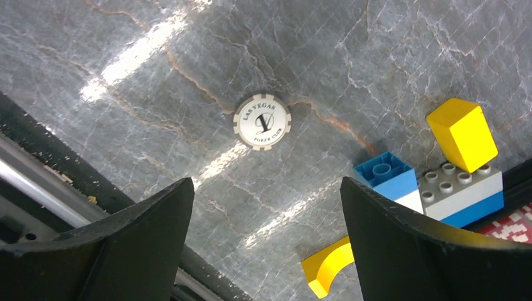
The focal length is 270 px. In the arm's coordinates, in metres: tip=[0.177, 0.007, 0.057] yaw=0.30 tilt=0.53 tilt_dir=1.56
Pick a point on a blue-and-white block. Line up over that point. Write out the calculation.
Blue-and-white block: pixel (384, 174)
Spot straight below the gripper: (255, 152)
Error right in the picture ≈ 0.088 m
Error up in the picture ≈ -0.014 m
Picture right, in the arm's axes = (cos(yaw), sin(yaw)) = (cos(0.30), sin(0.30)) = (0.955, 0.296)
Picture up, in the arm's axes = (-sin(yaw), cos(yaw)) = (-0.296, 0.955)
Move = error right × picture right + error up × picture up = 0.088 × (0.955, 0.296) + (-0.014) × (-0.296, 0.955) = (0.088, 0.013) m
Goal = tip + move = (0.177, 0.007) + (0.088, 0.013) = (0.265, 0.020) m
Distance to move = √(0.088² + 0.013²) = 0.089 m
Lined up before moving (within 0.02 m)? 0.089 ≥ 0.02, so no
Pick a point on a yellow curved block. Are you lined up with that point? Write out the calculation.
Yellow curved block: pixel (324, 264)
Spot straight below the gripper: (255, 152)
Error right in the picture ≈ 0.057 m
Error up in the picture ≈ -0.108 m
Picture right, in the arm's axes = (cos(yaw), sin(yaw)) = (cos(0.30), sin(0.30)) = (0.955, 0.296)
Picture up, in the arm's axes = (-sin(yaw), cos(yaw)) = (-0.296, 0.955)
Move = error right × picture right + error up × picture up = 0.057 × (0.955, 0.296) + (-0.108) × (-0.296, 0.955) = (0.086, -0.086) m
Goal = tip + move = (0.177, 0.007) + (0.086, -0.086) = (0.263, -0.079) m
Distance to move = √(0.086² + (-0.086)²) = 0.122 m
Lined up (within 0.02 m)? 0.122 ≥ 0.02, so no
